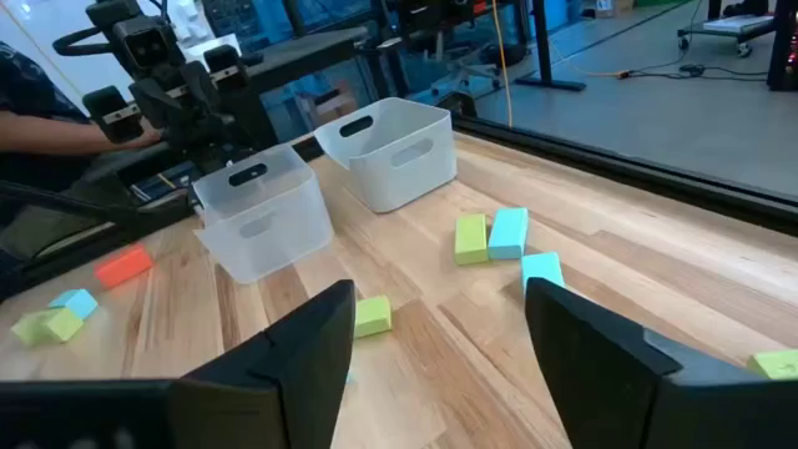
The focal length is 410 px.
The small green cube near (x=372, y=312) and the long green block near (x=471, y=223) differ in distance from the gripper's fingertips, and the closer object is the small green cube.
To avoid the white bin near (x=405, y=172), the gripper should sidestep right.
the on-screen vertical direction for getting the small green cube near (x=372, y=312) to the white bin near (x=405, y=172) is up
